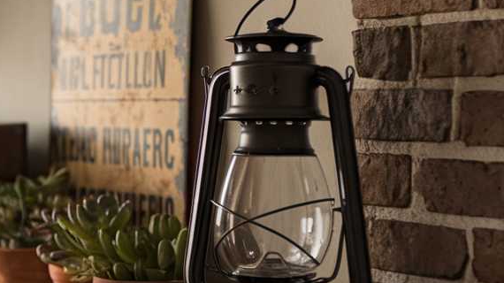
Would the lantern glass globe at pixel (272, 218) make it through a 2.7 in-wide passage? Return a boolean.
false

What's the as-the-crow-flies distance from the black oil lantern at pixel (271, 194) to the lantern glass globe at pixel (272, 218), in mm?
20 mm

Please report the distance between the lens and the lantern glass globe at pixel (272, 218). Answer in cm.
149.6 cm

